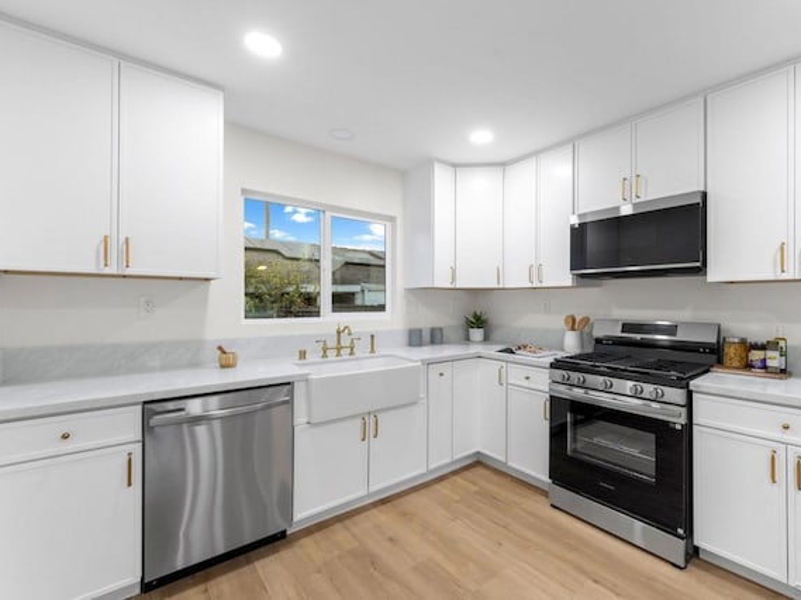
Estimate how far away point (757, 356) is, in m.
2.244
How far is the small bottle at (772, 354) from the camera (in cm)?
218.4
